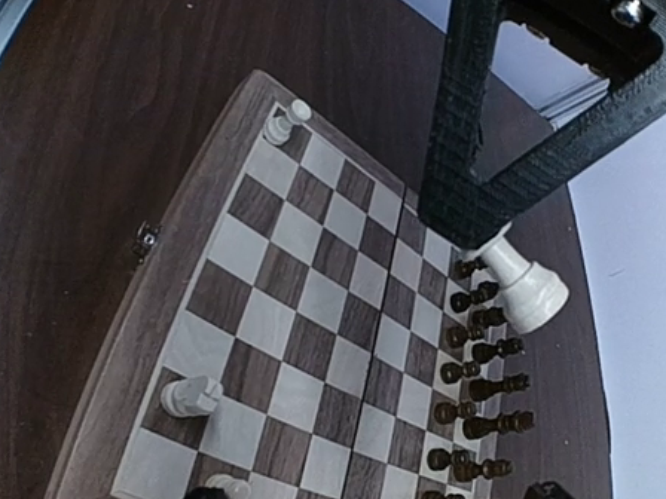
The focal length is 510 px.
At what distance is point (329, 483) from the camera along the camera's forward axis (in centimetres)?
25.4

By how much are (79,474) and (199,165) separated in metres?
0.169

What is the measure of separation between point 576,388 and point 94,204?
0.532 meters

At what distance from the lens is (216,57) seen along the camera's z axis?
334mm

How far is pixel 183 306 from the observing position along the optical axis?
23.7cm

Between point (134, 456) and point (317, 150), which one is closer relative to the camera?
point (134, 456)

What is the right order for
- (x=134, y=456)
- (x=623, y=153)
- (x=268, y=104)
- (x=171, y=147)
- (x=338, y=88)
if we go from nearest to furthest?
(x=134, y=456)
(x=171, y=147)
(x=268, y=104)
(x=338, y=88)
(x=623, y=153)

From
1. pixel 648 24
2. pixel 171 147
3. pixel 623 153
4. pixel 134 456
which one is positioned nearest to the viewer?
pixel 648 24

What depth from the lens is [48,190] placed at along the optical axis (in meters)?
0.231

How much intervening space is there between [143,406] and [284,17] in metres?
0.329

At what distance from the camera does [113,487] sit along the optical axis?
0.607 ft

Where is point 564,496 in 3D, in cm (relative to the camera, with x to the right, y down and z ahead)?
(4.2, 4.6, 7.8)

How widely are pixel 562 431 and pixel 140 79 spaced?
1.684ft

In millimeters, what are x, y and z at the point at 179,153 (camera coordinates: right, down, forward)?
(-93, -57, 291)

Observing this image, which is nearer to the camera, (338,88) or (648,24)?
(648,24)

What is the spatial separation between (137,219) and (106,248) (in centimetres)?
2.6

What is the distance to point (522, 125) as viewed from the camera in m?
0.660

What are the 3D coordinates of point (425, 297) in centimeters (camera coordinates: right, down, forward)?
(6.6, 3.5, 35.5)

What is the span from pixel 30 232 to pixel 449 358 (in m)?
0.283

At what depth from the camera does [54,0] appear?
0.847 feet

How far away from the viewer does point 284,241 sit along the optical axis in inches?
11.41

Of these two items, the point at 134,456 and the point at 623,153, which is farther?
the point at 623,153

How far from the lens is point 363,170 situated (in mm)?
356
